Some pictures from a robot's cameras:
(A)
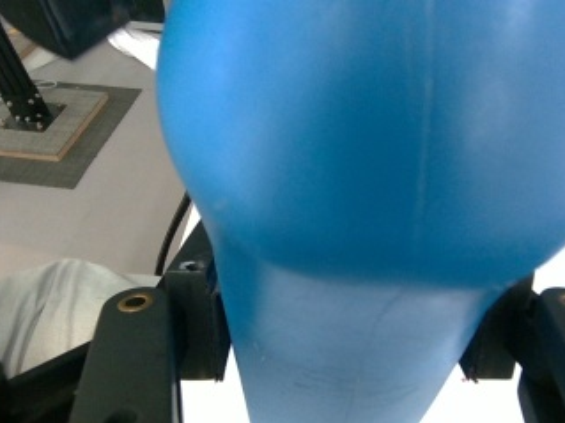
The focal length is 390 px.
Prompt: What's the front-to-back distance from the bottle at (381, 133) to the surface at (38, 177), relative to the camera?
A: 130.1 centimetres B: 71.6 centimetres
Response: A

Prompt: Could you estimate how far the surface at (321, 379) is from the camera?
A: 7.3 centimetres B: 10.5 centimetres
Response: A

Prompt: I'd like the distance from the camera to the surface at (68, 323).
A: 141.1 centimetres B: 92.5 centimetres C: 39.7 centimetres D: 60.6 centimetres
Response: C

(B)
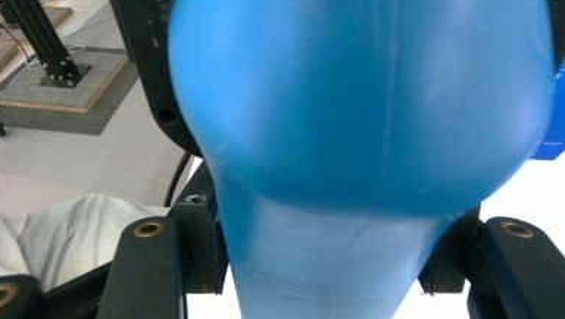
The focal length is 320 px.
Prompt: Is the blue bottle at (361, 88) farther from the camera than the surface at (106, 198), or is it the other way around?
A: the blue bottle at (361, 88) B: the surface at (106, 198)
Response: B

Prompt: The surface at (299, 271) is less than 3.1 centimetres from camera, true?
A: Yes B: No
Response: B

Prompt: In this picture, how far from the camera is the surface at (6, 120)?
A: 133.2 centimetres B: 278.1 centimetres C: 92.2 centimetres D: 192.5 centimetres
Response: A

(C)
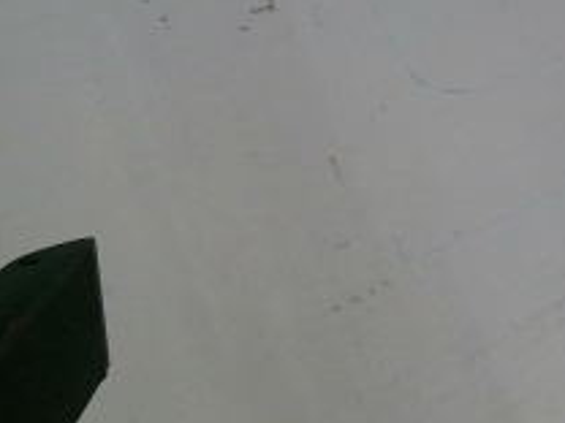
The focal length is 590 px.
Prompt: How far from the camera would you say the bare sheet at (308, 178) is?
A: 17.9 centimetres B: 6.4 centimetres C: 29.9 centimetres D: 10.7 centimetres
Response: C

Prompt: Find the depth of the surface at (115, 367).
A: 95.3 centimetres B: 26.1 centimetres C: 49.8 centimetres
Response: B

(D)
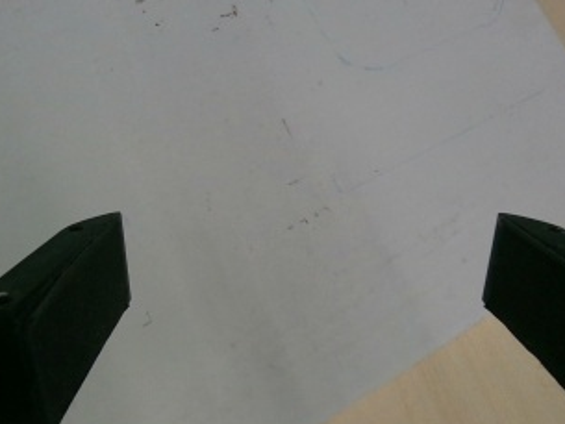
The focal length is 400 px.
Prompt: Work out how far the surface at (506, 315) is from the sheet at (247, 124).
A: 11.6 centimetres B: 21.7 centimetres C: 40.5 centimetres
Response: B

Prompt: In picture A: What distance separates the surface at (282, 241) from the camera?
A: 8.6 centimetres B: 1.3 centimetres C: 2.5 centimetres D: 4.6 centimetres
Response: D

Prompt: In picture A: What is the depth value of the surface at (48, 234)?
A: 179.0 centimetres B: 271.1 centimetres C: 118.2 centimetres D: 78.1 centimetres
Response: C

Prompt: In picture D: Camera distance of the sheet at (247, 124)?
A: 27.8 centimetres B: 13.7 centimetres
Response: A

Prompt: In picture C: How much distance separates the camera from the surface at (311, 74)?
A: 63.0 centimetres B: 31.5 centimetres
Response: B

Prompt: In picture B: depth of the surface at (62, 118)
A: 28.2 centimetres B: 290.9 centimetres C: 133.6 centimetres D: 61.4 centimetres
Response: C

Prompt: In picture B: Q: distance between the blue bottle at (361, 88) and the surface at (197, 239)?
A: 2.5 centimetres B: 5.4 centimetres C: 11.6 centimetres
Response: B

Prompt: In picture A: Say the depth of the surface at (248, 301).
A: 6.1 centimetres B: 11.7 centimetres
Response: A

